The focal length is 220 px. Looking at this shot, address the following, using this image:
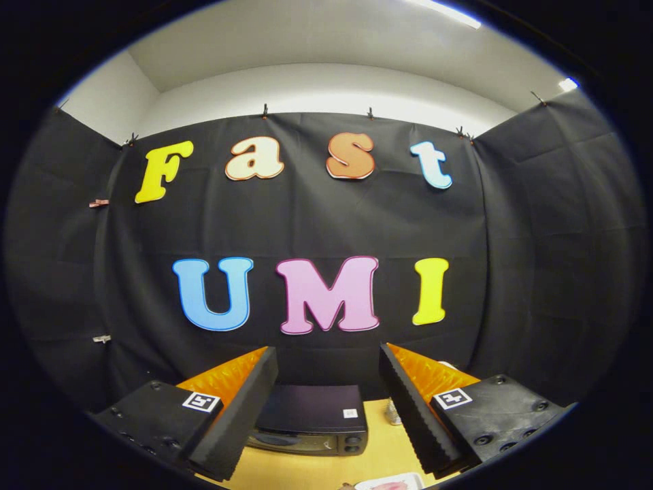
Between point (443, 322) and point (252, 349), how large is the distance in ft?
2.59

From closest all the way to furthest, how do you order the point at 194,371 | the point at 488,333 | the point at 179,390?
the point at 179,390 < the point at 194,371 < the point at 488,333

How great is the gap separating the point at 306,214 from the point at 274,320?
0.46 m

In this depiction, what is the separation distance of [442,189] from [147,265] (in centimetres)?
134.1

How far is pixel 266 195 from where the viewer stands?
80.1 centimetres

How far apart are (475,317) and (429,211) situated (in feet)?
1.99

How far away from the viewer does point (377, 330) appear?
0.77 meters

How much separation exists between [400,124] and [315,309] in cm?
104.6

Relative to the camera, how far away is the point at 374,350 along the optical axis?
757mm

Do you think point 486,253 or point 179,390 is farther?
point 486,253

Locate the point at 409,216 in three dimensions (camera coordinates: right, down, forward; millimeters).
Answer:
(332, -133, 850)

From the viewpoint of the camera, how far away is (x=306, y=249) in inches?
31.16

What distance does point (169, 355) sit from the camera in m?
0.66

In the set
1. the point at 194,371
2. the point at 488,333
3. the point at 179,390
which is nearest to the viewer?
the point at 179,390

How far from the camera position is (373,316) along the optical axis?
77.7cm

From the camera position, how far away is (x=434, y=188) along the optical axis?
0.88 metres

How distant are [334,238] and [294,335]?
1.423 ft

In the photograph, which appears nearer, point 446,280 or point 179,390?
point 179,390

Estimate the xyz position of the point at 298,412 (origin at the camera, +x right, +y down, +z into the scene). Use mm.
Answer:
(-69, 458, 385)

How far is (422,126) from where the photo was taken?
3.054 ft

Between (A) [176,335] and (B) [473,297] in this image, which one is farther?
(B) [473,297]

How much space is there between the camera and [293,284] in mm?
764

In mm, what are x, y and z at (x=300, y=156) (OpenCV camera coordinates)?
(-104, -414, 837)
